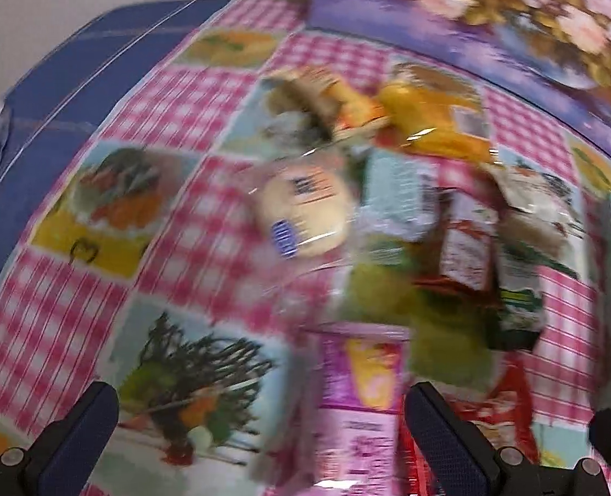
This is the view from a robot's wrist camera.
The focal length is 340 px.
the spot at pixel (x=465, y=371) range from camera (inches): 7
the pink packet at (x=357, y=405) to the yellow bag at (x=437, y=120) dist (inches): 8
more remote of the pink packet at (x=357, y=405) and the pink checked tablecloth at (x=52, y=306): pink checked tablecloth
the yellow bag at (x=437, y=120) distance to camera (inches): 9
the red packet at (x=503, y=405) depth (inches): 5
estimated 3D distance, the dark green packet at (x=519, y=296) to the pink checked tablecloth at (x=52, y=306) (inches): 12
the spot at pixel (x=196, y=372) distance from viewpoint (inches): 7
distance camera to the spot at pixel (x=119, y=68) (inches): 13
